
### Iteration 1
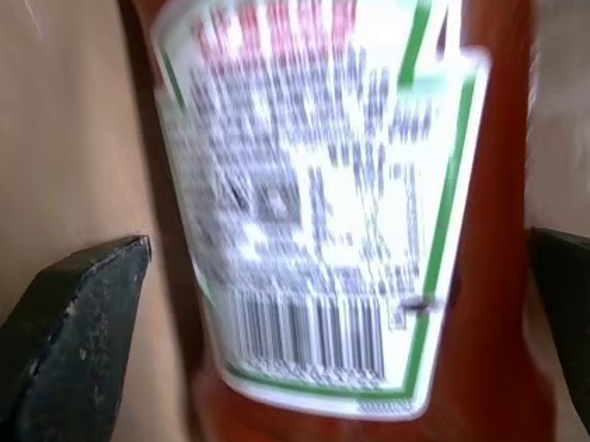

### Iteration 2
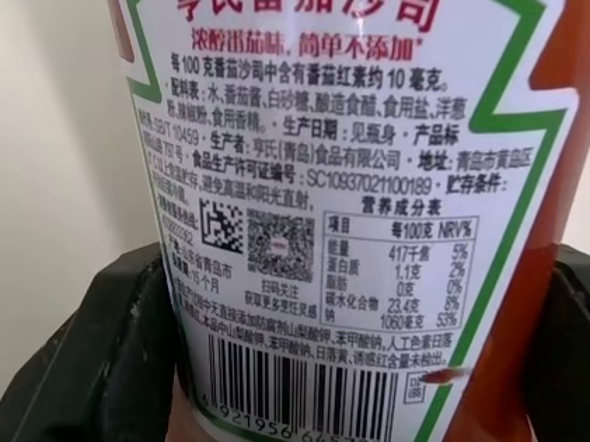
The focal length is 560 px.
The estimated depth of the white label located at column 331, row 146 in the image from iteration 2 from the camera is 5.5 cm.
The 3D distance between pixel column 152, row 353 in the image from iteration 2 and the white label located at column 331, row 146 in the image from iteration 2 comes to 3.8 cm.
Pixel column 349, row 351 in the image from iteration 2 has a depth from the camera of 6.3 cm.
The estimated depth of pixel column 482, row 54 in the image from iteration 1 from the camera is 7.1 cm.
